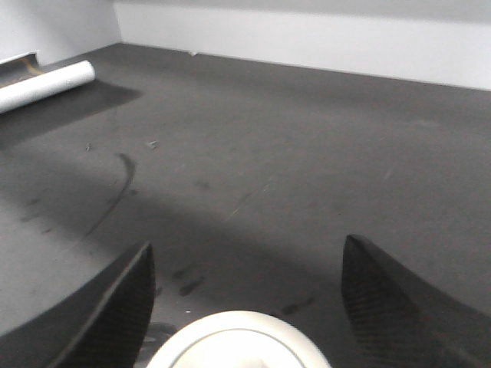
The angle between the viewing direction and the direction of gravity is 56°.
